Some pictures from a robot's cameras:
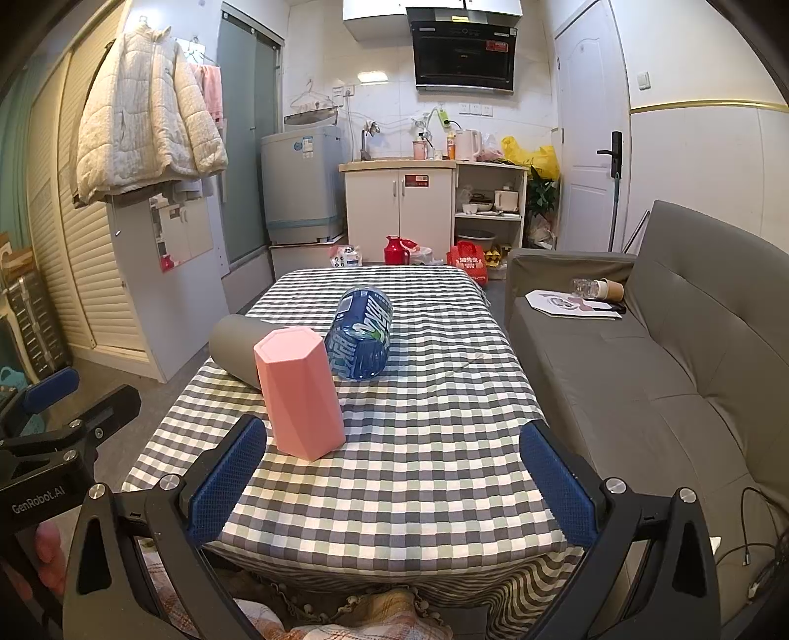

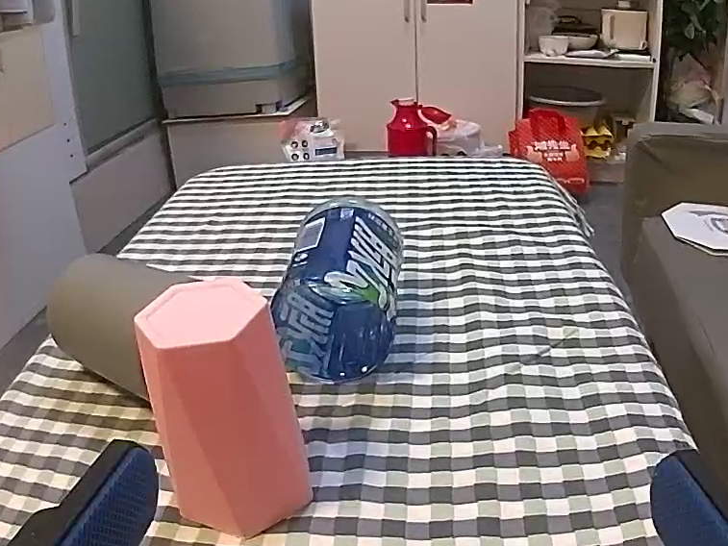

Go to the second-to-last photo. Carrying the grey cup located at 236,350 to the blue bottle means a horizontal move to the right in the frame.
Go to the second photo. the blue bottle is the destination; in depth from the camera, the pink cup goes farther
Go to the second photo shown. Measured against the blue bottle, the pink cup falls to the left in the image.
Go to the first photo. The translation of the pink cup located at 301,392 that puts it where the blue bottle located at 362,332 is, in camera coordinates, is 35 millimetres to the right, 41 millimetres up and 85 millimetres forward.
